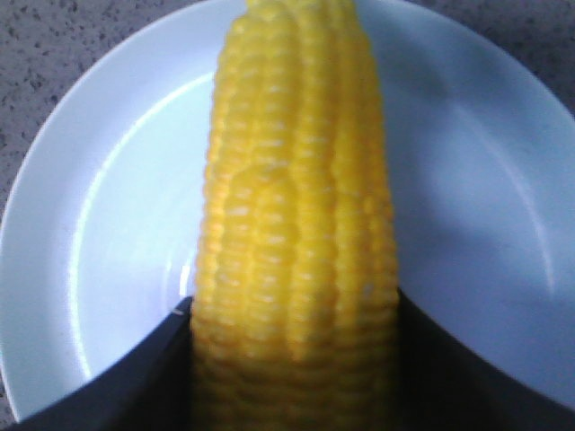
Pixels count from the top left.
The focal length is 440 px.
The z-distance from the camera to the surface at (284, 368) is 0.085 metres.
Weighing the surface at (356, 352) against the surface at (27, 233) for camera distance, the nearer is the surface at (356, 352).
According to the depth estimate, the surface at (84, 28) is 0.159 metres from the camera.
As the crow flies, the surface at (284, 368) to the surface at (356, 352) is 0.016 metres.
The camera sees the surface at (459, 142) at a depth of 0.126 metres.
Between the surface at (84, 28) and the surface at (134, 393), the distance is 0.137 metres.
